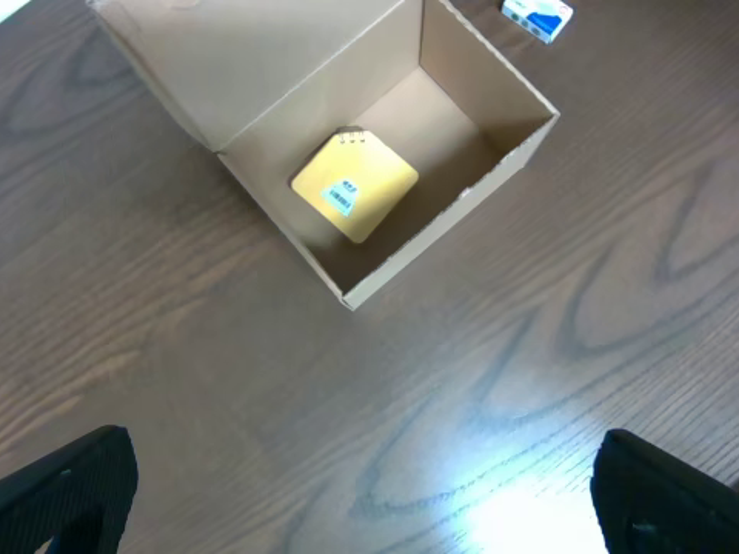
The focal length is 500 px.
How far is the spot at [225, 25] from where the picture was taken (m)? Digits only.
0.363

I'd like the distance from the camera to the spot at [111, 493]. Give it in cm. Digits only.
8.7

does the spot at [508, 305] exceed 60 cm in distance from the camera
No

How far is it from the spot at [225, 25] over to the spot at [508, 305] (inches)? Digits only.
12.1

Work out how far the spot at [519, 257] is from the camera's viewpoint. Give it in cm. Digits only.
42.0

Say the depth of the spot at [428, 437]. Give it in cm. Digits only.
40.2

